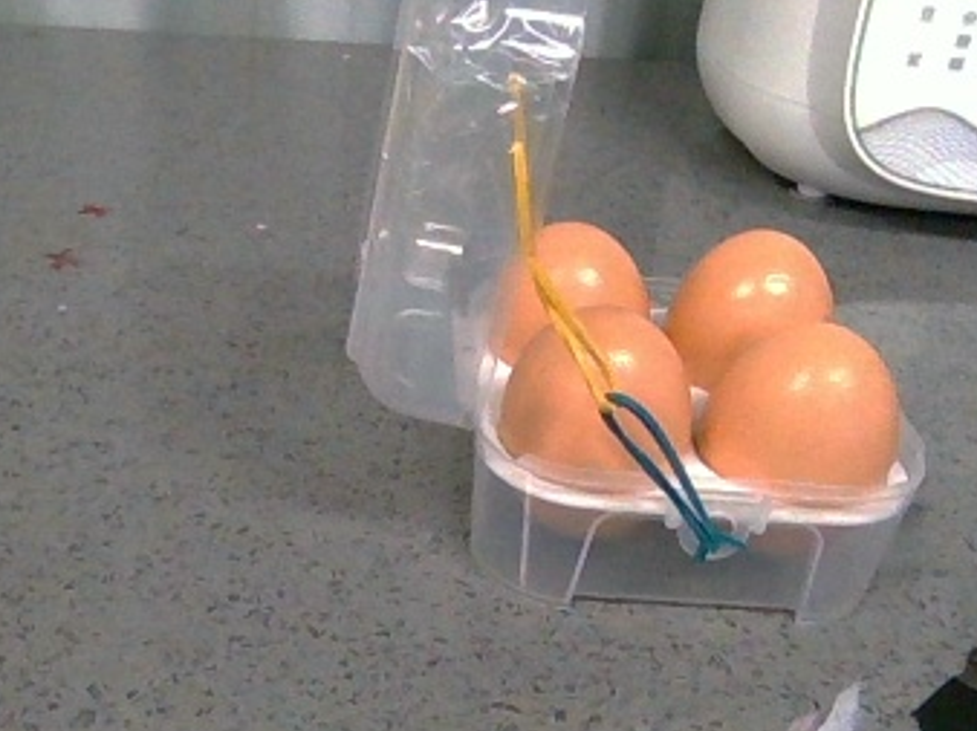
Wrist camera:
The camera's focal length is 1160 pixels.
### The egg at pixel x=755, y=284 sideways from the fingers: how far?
The sideways correction needed to align the end effector with the egg at pixel x=755, y=284 is 0.090 m to the right.

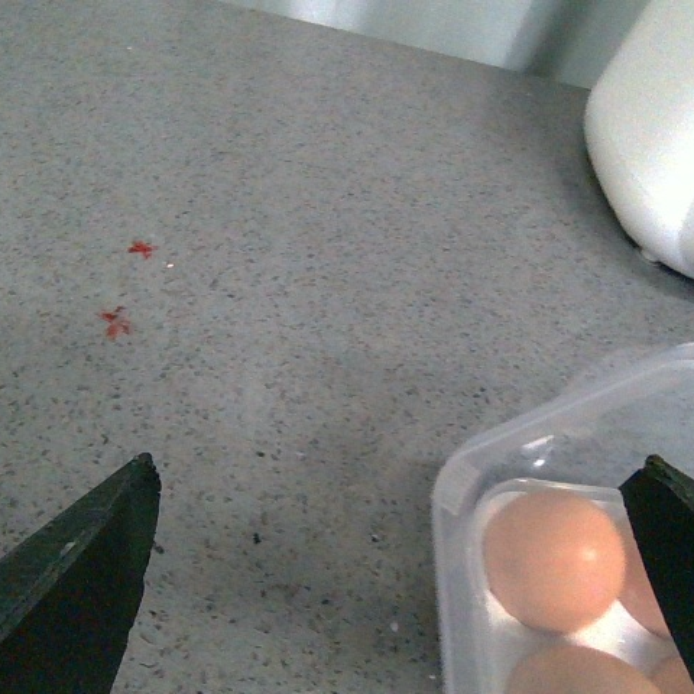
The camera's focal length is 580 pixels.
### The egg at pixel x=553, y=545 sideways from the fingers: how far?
The sideways correction needed to align the end effector with the egg at pixel x=553, y=545 is 0.051 m to the right.

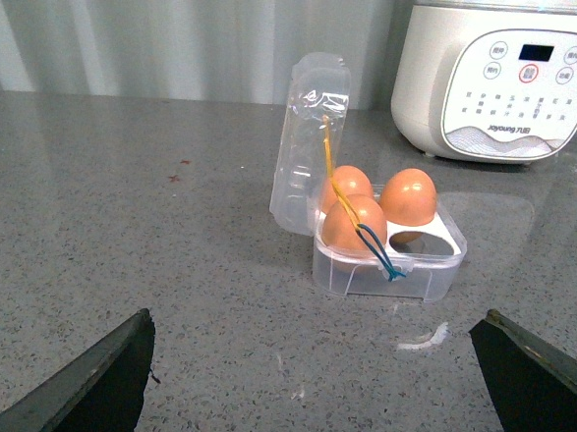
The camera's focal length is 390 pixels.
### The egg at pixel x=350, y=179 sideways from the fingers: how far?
The sideways correction needed to align the end effector with the egg at pixel x=350, y=179 is 0.043 m to the right.

